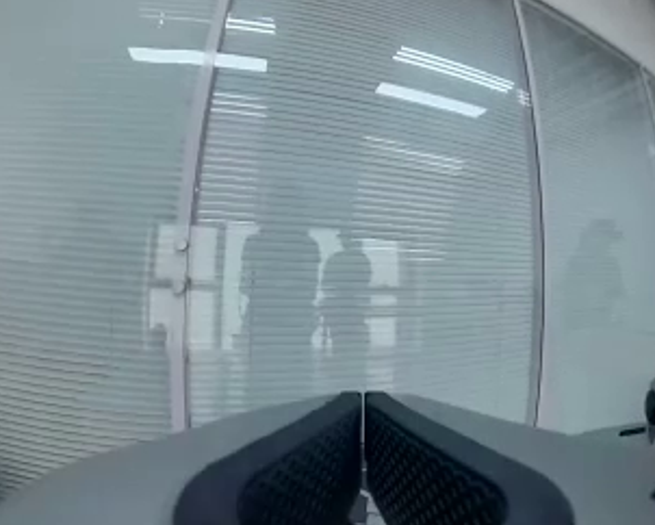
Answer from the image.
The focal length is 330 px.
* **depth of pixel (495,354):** 906 mm
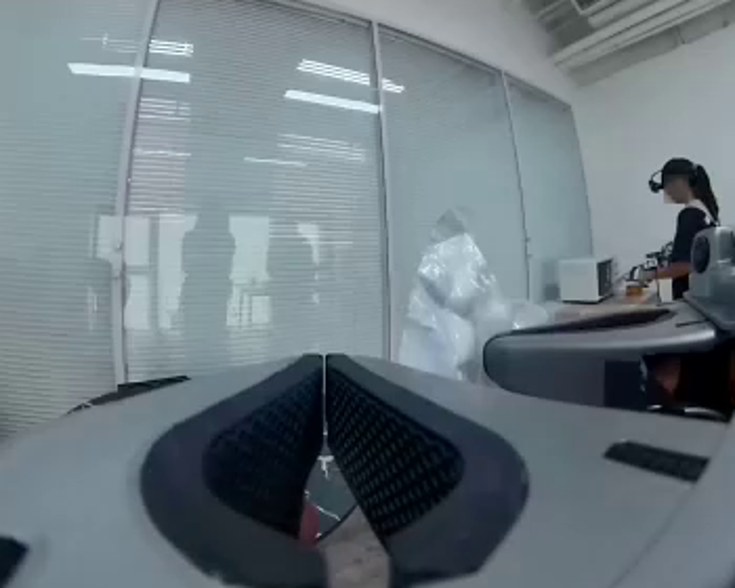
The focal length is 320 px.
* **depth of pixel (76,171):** 730 mm
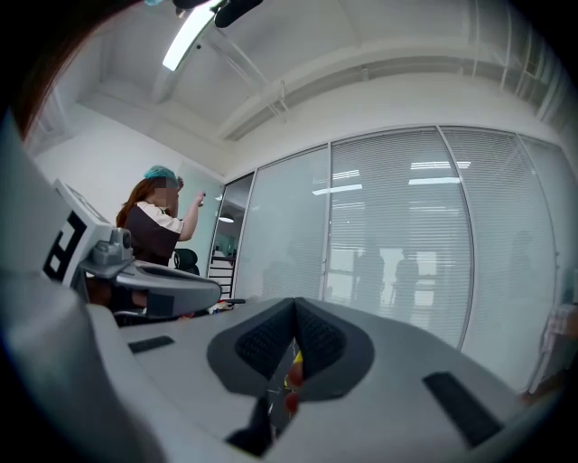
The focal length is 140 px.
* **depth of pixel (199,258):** 1871 mm
